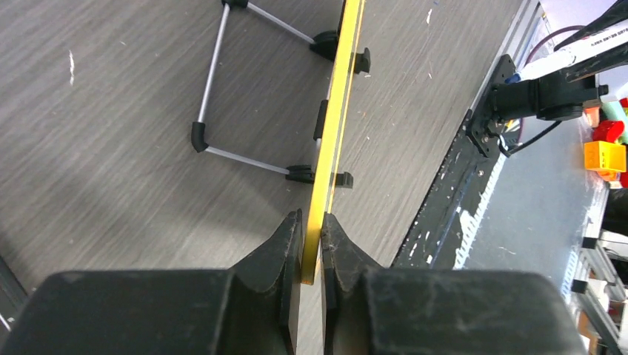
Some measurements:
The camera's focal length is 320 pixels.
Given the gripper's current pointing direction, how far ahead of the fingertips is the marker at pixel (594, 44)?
Estimated 0.061 m.
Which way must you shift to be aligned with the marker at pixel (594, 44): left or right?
Right!
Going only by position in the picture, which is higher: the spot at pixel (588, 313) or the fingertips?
In the picture, the fingertips appear higher than the spot at pixel (588, 313).
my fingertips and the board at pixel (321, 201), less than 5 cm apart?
Yes
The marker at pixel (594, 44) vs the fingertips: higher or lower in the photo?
The marker at pixel (594, 44) is higher in the photo.
